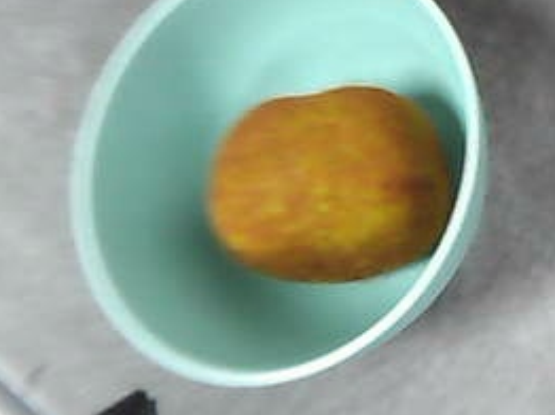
| the brownish-orange fruit at (327, 189) width estimate | 3 inches |
| the mint-green bowl at (299, 15) camera range | 11 inches |
| depth at the brownish-orange fruit at (327, 189) | 10 inches |
